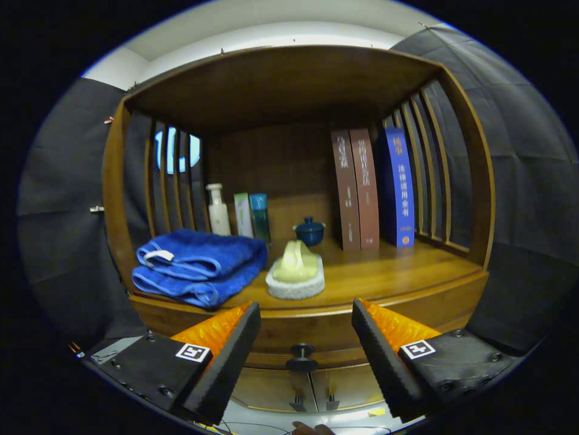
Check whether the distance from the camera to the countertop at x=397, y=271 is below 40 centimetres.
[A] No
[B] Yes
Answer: [B]
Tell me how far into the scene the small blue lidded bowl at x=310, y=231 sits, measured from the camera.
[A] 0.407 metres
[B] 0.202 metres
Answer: [A]
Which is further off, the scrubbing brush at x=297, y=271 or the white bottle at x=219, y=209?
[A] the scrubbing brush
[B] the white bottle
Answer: [B]
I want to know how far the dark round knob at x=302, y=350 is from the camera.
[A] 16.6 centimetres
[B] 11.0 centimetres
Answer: [A]
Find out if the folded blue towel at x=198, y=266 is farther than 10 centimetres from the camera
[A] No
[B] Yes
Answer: [B]
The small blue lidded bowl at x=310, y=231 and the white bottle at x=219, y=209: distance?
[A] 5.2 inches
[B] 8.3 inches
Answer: [B]
